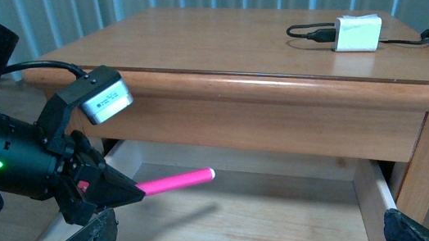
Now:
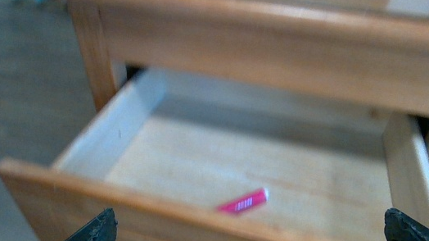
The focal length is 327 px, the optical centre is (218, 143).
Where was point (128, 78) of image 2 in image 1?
[106, 153]
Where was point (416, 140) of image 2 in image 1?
[380, 185]
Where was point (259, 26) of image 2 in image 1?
[221, 96]
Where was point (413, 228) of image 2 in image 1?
on the gripper
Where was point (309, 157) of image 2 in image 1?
[285, 211]
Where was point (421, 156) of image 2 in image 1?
[387, 199]
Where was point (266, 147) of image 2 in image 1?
[244, 206]
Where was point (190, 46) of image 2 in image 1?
[160, 118]
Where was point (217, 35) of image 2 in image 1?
[184, 107]
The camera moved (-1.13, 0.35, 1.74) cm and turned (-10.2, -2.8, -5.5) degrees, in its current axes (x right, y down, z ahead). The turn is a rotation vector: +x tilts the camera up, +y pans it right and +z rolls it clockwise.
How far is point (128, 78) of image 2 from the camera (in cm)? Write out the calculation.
Same point in image 1: (106, 153)
Lens distortion: small
Corrected for the turn = (106, 153) rotated by (10.2, 2.8, 5.5) degrees = (125, 85)
Parallax in y = 85 - 78 = 7 px, too small to triangulate
Depth by eye: about 42.1 cm
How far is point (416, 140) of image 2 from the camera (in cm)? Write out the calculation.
Same point in image 1: (380, 185)
Lens distortion: small
Corrected for the turn = (380, 185) rotated by (10.2, 2.8, 5.5) degrees = (396, 143)
Parallax in x = 396 - 416 = -20 px
Pixels from centre = 396 - 218 = 178 px
Depth = (focal length * move right - pixels from centre * move ahead) / parallax = (327 * (-1.13) - 178 * 1.74) / (-20) = (-369.51 - 309.72) / (-20) = -679.23 / (-20) = 34.0 cm
